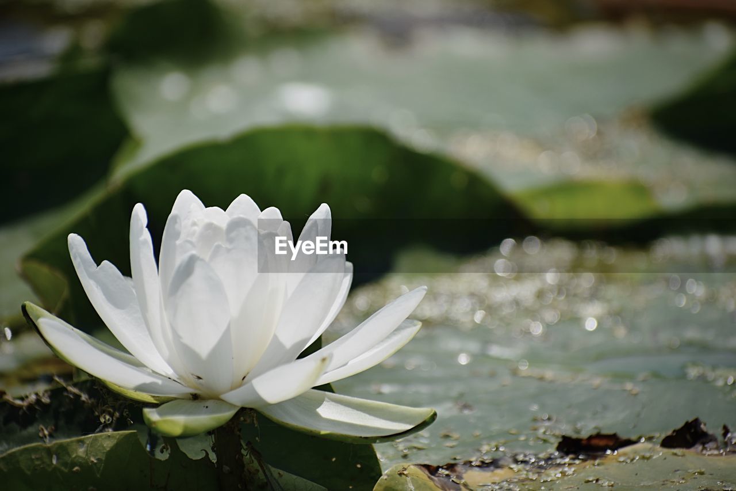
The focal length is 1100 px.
<question>Grasp planning: width of the flower stem @ (230, 456), in mm?</question>
<answer>7 mm</answer>
<question>Before I go further, how long is the white water lily @ (233, 326), in mm?</question>
<answer>112 mm</answer>
<question>farther from camera: the flower stem @ (230, 456) or the green lily pad @ (293, 189)?</question>
<answer>the green lily pad</answer>
